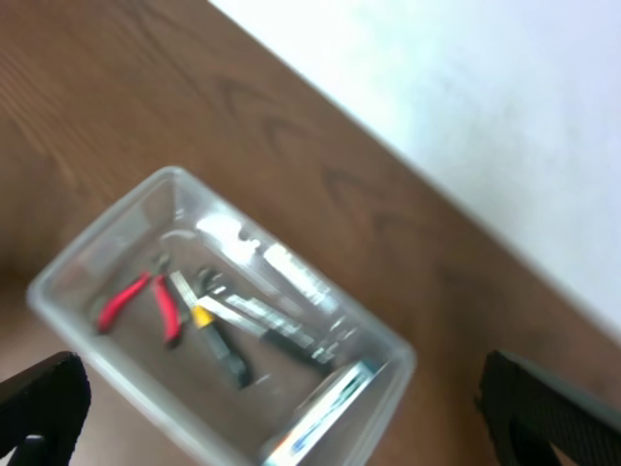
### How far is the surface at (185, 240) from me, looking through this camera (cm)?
I'd say 49.2 centimeters.

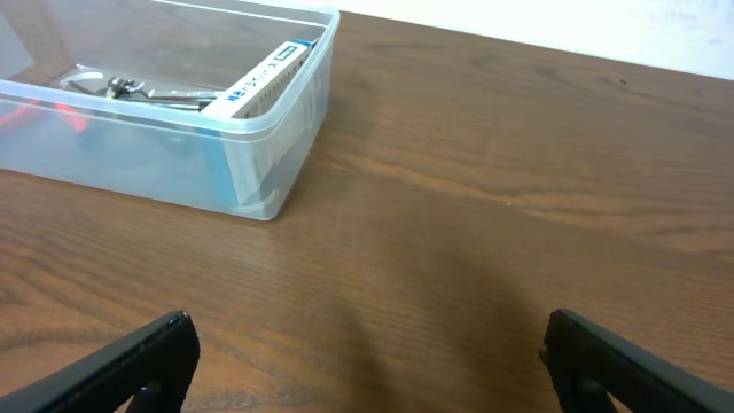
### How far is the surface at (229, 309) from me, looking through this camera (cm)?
I'd say 23.4 centimeters.

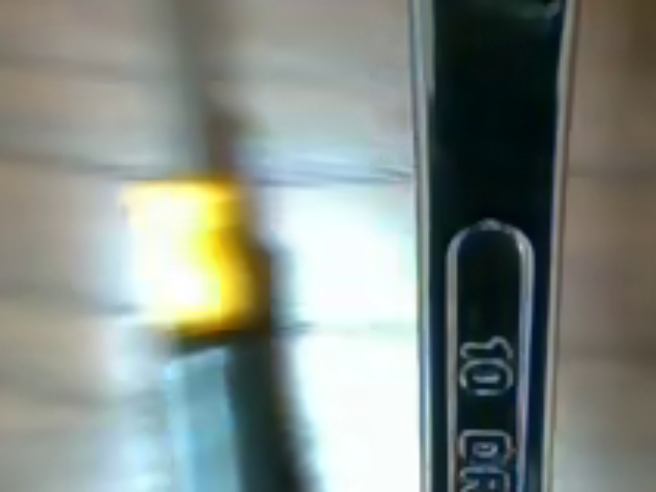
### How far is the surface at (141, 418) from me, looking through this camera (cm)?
I'd say 19.1 centimeters.

